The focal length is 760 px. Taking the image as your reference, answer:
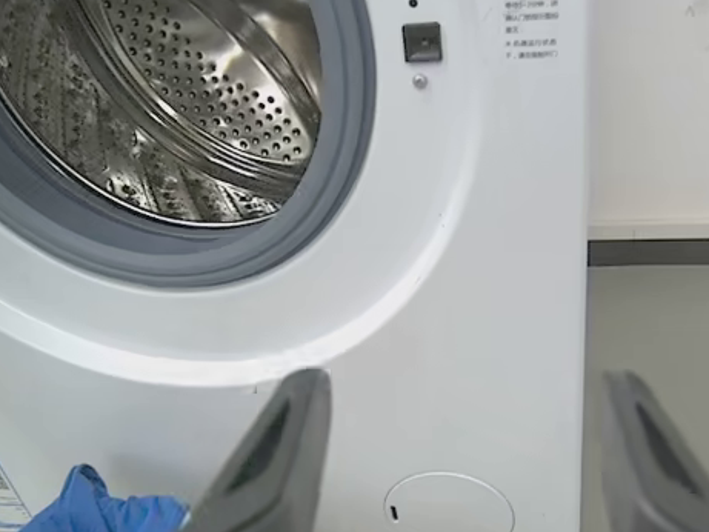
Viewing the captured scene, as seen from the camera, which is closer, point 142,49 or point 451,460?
point 451,460

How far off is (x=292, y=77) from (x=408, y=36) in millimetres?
446

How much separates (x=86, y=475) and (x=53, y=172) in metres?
0.251

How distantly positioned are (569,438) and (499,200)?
0.688 ft

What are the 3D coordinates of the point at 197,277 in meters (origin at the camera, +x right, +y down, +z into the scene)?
(-0.118, 0.010, 0.592)

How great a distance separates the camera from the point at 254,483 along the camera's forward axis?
0.093 m

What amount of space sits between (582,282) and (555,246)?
3.3 centimetres

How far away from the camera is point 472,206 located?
48.6 centimetres

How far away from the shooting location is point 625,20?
96.9 centimetres

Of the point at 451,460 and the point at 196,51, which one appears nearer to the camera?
the point at 451,460

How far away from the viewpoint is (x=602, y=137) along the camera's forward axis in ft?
3.437

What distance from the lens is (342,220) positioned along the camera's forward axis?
1.766ft

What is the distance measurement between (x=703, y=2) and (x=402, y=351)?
2.208 feet

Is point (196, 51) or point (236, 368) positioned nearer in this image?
point (236, 368)

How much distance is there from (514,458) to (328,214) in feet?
0.798

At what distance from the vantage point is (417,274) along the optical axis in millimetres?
529

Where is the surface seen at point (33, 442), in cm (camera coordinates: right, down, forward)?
(-29.0, 16.1, 70.8)

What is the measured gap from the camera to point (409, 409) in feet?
1.925

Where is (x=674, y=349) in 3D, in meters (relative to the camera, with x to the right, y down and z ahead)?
(0.412, 0.107, 0.941)

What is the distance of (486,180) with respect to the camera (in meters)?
0.475

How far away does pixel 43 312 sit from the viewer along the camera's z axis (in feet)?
2.122
